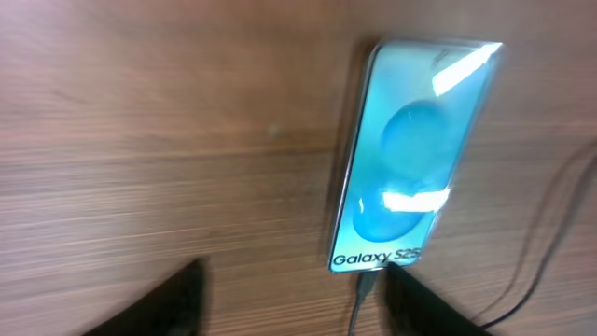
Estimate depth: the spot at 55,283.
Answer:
16.2 cm.
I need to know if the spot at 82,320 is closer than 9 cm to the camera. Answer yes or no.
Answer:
No.
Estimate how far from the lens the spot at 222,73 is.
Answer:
13.0 cm.
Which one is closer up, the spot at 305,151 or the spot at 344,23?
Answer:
The spot at 344,23.
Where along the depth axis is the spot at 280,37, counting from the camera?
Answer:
12.8 cm.
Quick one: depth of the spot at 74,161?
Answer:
13.3 cm.
